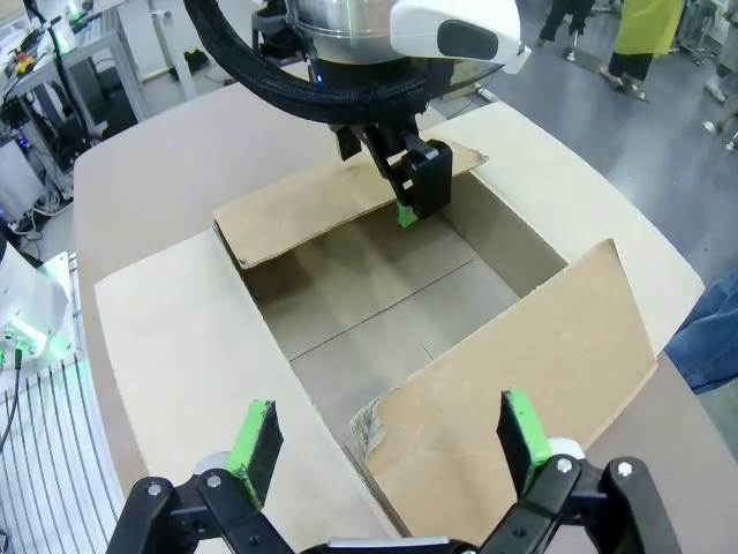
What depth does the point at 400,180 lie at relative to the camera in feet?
0.971

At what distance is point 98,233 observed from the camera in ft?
1.634

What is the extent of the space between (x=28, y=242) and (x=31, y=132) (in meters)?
0.513

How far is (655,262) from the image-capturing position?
13.58 inches

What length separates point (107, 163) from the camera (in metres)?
0.578

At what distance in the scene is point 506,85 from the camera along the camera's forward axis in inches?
88.35

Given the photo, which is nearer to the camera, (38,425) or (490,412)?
(490,412)

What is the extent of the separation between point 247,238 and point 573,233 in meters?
0.297

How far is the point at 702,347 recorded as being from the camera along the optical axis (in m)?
0.780

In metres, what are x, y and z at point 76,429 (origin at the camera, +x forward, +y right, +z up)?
(0.481, -0.429, -0.206)

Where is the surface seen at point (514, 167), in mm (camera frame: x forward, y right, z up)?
(411, 153, 128)

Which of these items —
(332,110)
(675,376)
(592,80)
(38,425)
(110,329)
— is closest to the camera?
(332,110)

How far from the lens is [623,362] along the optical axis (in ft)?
0.890

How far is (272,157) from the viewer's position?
56.5 cm

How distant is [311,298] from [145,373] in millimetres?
200

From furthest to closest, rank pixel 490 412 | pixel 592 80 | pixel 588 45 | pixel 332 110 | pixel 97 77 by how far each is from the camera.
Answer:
pixel 588 45
pixel 592 80
pixel 97 77
pixel 490 412
pixel 332 110

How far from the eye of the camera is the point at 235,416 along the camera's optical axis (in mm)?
276

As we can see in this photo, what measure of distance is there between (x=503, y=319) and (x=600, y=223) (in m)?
0.207

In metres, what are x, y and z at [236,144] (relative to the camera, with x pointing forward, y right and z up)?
(0.584, -0.200, 0.218)

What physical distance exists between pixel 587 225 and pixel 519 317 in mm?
184

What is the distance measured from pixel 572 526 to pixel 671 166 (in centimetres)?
240.2

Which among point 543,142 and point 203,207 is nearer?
point 543,142

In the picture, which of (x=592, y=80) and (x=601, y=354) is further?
(x=592, y=80)
